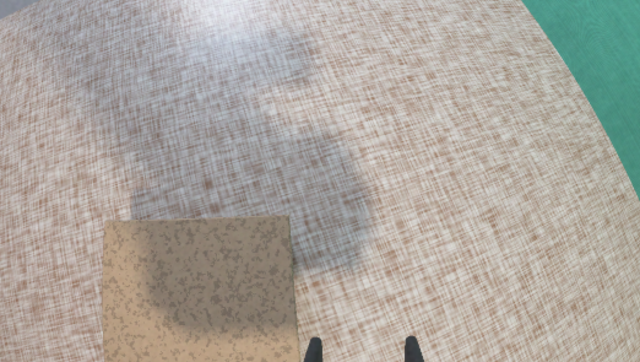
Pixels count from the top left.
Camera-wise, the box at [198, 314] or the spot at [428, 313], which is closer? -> box at [198, 314]
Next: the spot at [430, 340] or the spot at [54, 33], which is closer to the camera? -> spot at [430, 340]
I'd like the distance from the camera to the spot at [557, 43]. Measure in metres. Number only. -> 0.472
